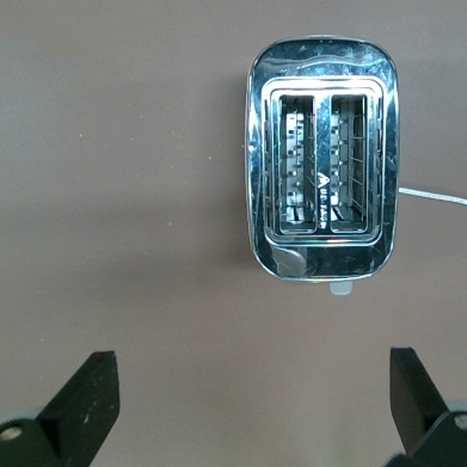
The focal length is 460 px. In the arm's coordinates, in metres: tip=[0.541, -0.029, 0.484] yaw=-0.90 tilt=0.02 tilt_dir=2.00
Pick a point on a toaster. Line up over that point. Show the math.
Toaster: pixel (320, 176)
Spot straight below the gripper: (277, 213)
Offset right in the picture ≈ 0.045 m
Offset up in the picture ≈ 0.037 m
Picture right, in the arm's axes = (cos(yaw), sin(yaw)) = (cos(-0.90), sin(-0.90)) = (0.622, -0.783)
Picture up, in the arm's axes = (-sin(yaw), cos(yaw)) = (0.783, 0.622)
Move = offset right × picture right + offset up × picture up = 0.045 × (0.622, -0.783) + 0.037 × (0.783, 0.622) = (0.057, -0.012) m
Target = tip + move = (0.541, -0.029) + (0.057, -0.012) = (0.598, -0.041) m
Distance to move = √(0.057² + (-0.012)²) = 0.058 m
Lined up to begin with (within 0.02 m)? 0.058 ≥ 0.02, so no
